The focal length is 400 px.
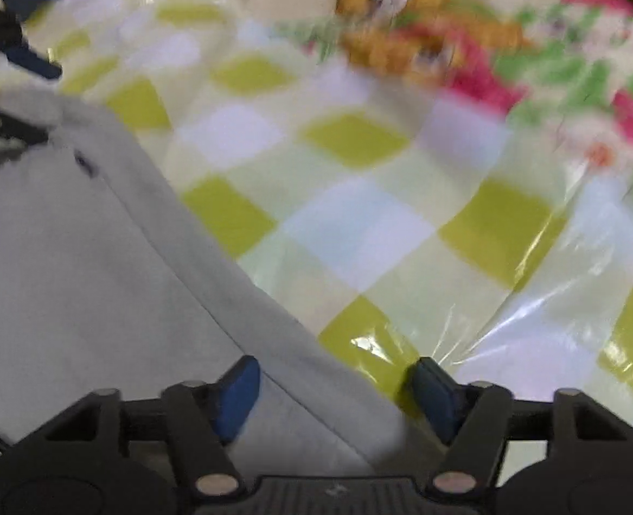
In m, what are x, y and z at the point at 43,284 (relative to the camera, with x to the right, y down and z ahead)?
(-0.115, 0.010, 0.142)

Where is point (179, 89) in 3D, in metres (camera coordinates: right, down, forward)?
(-0.095, -0.115, 0.251)

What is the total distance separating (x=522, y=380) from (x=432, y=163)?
0.440ft

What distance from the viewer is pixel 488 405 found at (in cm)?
8.1

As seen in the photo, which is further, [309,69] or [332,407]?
[309,69]

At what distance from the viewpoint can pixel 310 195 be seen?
20.4 cm

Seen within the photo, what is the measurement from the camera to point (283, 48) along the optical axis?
321 mm

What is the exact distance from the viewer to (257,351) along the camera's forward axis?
0.14m

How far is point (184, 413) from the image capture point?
0.08 metres

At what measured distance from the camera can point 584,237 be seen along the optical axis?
183 mm

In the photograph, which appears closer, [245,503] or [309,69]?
[245,503]

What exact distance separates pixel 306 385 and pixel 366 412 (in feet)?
0.07

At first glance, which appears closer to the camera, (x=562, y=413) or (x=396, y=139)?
(x=562, y=413)

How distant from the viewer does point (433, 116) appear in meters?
0.24

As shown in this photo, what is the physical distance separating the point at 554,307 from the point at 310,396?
12.0cm

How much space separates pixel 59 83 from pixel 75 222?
8.37 inches

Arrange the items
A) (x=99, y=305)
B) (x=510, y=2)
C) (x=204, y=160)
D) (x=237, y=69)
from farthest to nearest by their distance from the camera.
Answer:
(x=510, y=2)
(x=237, y=69)
(x=204, y=160)
(x=99, y=305)

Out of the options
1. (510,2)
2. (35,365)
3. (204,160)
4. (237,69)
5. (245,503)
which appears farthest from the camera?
(510,2)

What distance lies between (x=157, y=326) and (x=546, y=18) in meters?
0.57

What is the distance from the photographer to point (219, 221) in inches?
7.73

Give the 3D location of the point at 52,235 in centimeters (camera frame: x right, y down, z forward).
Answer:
(-12.3, -1.1, 16.0)

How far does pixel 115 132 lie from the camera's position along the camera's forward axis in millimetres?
210

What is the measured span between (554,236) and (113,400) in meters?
0.20
